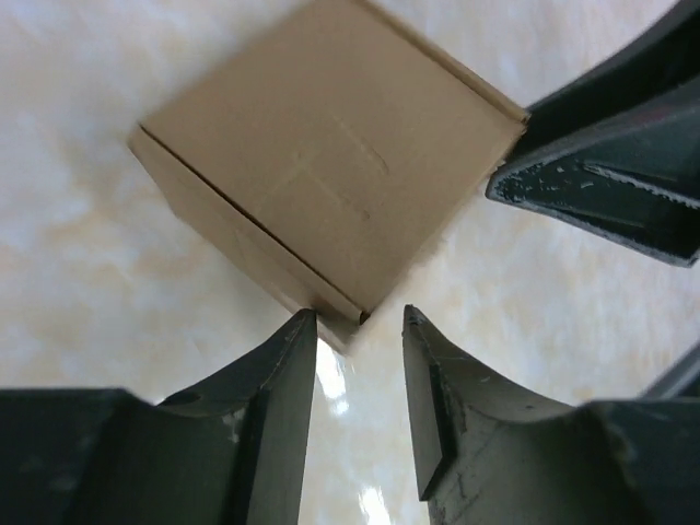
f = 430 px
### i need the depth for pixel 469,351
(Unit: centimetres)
Pixel 469,351 sits about 28.8 centimetres away.

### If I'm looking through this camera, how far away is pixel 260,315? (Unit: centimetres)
Looks like 21.8 centimetres.

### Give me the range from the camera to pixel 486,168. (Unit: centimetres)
I'd estimate 15.6 centimetres.

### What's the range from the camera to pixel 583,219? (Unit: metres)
Roughly 0.168 metres.

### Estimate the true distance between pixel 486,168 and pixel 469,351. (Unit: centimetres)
roughly 16.5 centimetres

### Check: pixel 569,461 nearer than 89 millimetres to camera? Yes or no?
Yes.

